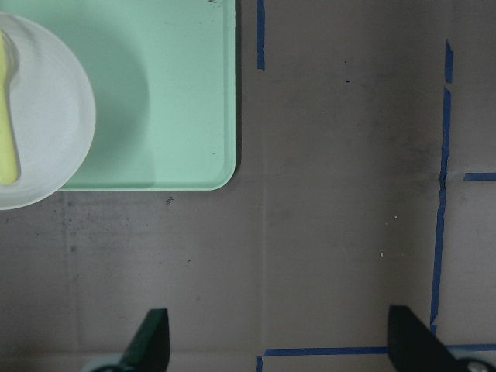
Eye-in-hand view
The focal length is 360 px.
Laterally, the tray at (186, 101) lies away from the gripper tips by four inches left.
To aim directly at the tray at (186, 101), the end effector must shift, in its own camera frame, up.
